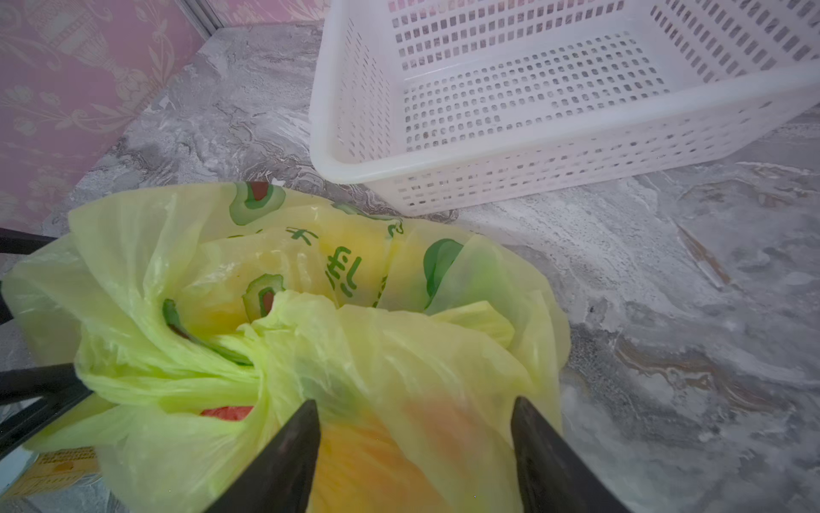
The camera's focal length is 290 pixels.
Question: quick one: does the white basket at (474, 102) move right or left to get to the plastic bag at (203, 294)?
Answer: Left

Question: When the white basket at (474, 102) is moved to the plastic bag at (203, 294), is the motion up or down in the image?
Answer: Down

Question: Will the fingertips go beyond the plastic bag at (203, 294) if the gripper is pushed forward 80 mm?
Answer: Yes

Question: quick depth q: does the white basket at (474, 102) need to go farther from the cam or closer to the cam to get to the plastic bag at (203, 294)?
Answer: Closer

